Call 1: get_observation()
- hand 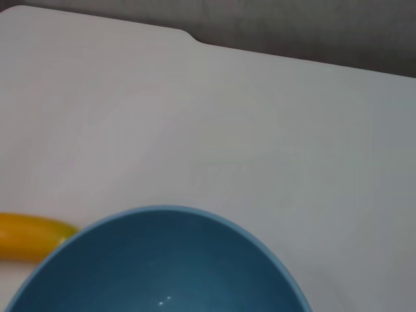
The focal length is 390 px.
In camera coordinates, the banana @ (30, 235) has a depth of 324 millimetres.
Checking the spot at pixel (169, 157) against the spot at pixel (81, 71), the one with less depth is the spot at pixel (169, 157).
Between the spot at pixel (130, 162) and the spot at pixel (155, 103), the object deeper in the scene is the spot at pixel (155, 103).
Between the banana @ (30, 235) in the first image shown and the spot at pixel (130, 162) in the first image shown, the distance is 127 millimetres.
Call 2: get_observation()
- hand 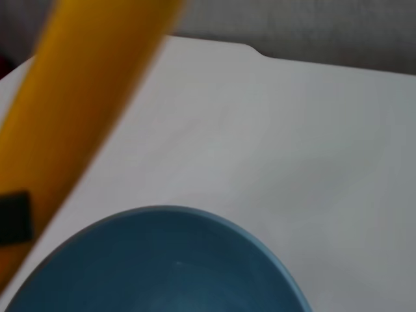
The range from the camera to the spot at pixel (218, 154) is 439 millimetres.
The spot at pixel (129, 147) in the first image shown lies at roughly 434 millimetres from the camera.
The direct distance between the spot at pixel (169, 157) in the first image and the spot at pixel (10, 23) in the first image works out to 491 millimetres.
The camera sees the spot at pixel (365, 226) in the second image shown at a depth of 334 millimetres.
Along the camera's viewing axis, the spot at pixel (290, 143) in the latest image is 426 millimetres out.
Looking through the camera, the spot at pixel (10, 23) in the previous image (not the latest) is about 706 millimetres away.
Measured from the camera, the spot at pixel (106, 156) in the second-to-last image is 429 millimetres away.
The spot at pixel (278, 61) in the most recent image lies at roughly 546 millimetres from the camera.
